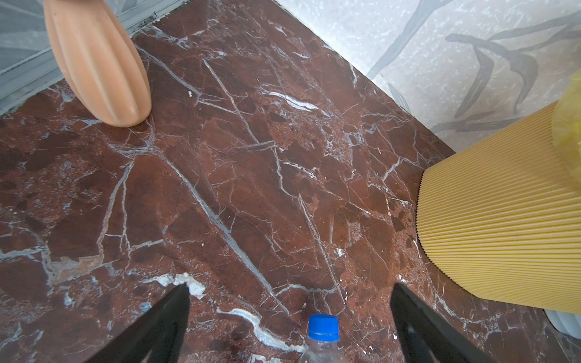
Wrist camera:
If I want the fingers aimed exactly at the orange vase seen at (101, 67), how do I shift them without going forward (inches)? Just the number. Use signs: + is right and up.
[-5.6, 3.6]

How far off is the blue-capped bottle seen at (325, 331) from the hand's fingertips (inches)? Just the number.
5.4

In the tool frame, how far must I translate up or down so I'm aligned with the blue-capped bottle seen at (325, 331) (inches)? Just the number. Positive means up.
-4.8

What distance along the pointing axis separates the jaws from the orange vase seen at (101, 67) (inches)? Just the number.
4.6

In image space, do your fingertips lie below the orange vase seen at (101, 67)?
yes

